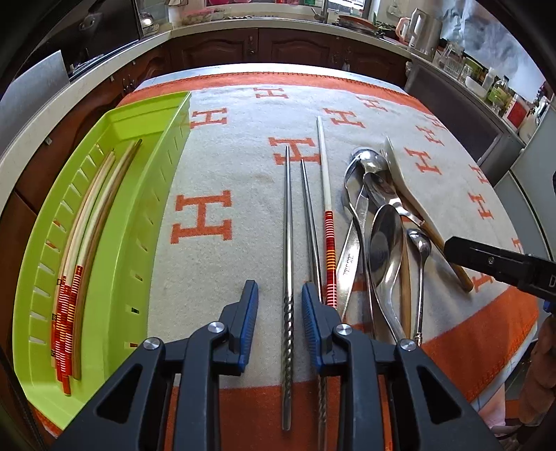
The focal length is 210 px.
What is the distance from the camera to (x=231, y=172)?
17.6 centimetres

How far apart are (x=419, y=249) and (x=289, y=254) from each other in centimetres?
10.8

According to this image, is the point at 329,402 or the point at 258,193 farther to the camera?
the point at 258,193

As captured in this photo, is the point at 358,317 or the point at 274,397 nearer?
the point at 274,397

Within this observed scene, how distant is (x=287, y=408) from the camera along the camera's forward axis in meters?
0.091

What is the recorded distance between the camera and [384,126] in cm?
24.8

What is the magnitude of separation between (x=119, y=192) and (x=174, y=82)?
29.4 cm

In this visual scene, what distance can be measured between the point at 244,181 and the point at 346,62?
95.2cm

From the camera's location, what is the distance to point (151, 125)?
0.634ft

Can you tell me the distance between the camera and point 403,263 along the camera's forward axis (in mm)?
139

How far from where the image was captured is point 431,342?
0.365ft

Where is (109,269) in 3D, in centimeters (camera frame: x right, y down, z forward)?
(-12.5, 2.6, 12.2)

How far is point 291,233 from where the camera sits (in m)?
0.149

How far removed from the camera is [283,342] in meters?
0.113

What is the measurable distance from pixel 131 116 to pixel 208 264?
206 mm

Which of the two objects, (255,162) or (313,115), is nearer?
(255,162)

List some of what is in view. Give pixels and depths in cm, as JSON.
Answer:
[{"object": "steel chopstick", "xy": [287, 243], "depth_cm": 14.4}, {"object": "lime green tray", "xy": [163, 194], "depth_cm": 14.9}]

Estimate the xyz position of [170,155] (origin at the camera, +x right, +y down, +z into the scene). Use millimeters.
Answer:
(-88, -66, 153)
